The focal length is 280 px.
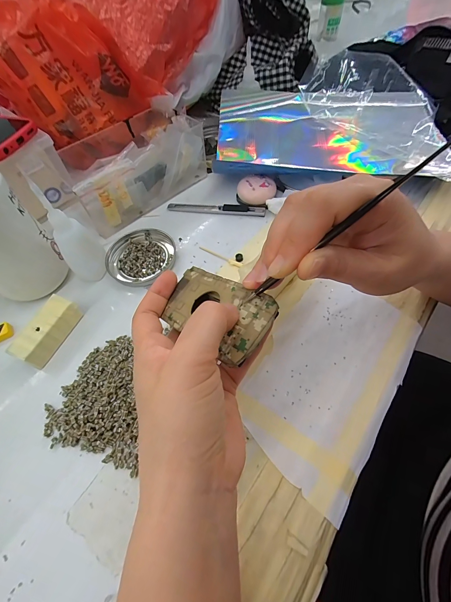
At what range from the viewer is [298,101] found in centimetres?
42.2

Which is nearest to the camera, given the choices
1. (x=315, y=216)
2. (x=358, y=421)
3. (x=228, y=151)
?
(x=315, y=216)

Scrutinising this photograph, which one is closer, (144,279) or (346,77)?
(144,279)

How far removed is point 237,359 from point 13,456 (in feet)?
0.685

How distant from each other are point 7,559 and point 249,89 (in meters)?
0.569

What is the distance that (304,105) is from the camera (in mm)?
421

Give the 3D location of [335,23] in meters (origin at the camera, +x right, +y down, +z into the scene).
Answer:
(0.252, -0.637, 0.638)

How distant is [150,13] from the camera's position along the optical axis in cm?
32.4

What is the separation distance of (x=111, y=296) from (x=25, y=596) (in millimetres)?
232

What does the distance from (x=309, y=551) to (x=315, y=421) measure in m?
0.080

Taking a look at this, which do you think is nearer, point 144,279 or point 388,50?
point 144,279

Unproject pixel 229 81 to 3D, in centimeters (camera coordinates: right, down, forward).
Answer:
(0.6, -36.2, 45.8)

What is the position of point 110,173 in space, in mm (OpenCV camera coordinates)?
(-123, -137, 298)

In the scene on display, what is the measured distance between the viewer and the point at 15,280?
0.895 ft

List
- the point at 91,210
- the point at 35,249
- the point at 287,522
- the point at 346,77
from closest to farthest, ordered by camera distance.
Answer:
1. the point at 287,522
2. the point at 35,249
3. the point at 91,210
4. the point at 346,77

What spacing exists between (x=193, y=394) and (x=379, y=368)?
19.0cm

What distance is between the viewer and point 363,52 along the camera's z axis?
0.438 meters

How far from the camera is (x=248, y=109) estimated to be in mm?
420

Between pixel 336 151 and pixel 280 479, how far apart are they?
1.274 ft

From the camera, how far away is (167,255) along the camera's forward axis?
32.5cm

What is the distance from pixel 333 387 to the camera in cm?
23.6

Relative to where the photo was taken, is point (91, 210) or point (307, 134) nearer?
point (91, 210)

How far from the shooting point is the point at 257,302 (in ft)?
0.568
